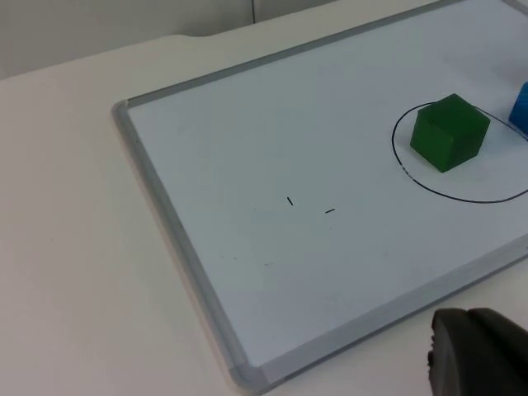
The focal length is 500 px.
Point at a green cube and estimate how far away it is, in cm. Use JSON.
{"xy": [450, 132], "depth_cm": 48.4}
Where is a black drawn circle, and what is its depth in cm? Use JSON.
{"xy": [462, 200], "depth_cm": 49.7}
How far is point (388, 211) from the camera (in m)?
0.491
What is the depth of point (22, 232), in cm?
49.4
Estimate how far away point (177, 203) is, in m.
0.510
